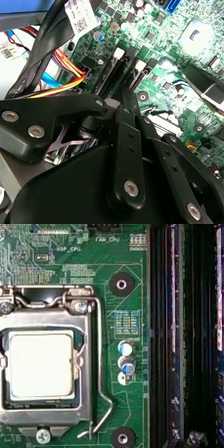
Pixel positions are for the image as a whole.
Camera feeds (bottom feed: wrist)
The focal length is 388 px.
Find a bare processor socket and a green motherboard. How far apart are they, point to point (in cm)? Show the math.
Bare processor socket: at (41, 365), depth ≈ 18.1 cm
Green motherboard: at (72, 233), depth ≈ 18.8 cm
Difference in the image plane ≈ 6.5 cm
Depth difference = 18.8 − 18.1 = 0.7 cm
Distance = √(difference in the image plane² + depth difference²) = √(6.5² + 0.7²) = 6.5 cm
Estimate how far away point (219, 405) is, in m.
0.177
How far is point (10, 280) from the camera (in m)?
0.186
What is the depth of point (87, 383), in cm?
18.3
